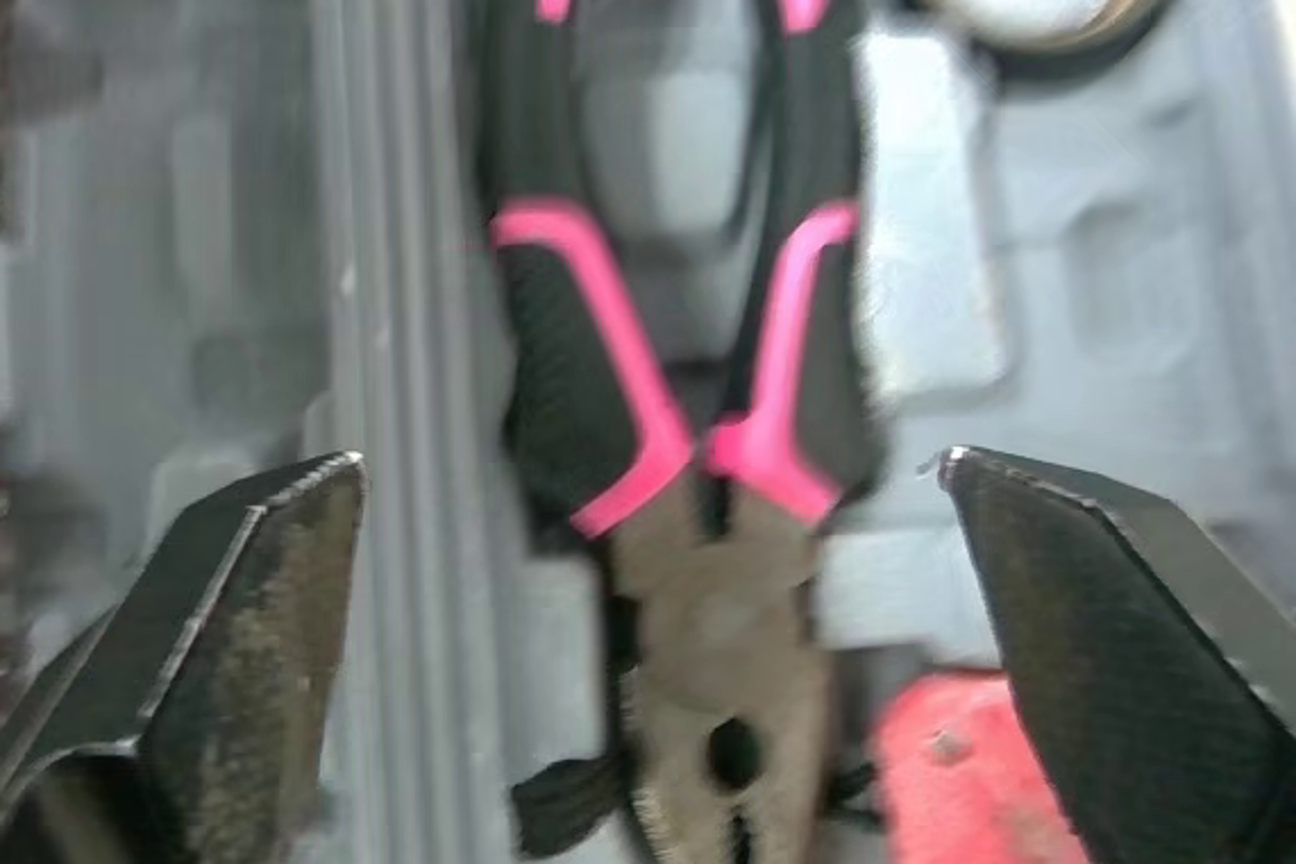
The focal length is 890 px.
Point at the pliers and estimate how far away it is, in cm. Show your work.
Pixel: (702, 538)
Endpoints: (506, 426), (867, 411)
Span in the image = sqrt((867 - 506)^2 + (426 - 411)^2) = 361 px
True span ≈ 4.9 cm
Depth = focal length * true span / span in the image = 890 * 4.9 / 361 = 12.1 cm
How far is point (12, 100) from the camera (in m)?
0.14
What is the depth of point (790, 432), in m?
0.12
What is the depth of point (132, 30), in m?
0.14
